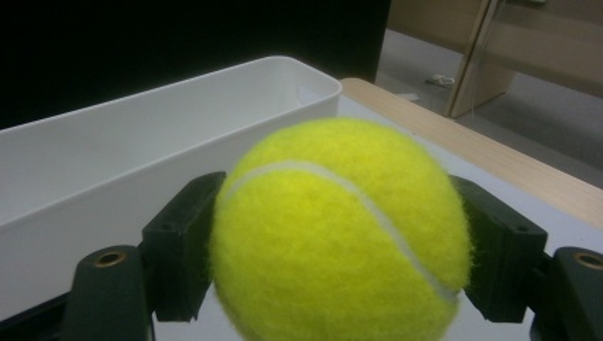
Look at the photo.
State how much farther from the camera point (84, 94) is than point (559, 264). Round it. Use a full sentence. The range offset of point (84, 94) beyond point (559, 264) is 88 centimeters.
Point (259, 90) — depth? Round it. Use a full sentence. The estimated depth of point (259, 90) from the camera is 31 centimeters.
Note to self: check how much farther point (390, 26) is from the camera than point (528, 14). Round it. Use a full sentence. The front-to-back separation from point (528, 14) back to point (390, 26) is 51 centimeters.
Does point (57, 93) sit beyond the 40 centimeters mark from the camera? yes
depth from camera for point (397, 73)
Round it. Use a full sentence. In camera coordinates, point (397, 73) has a depth of 210 centimeters.
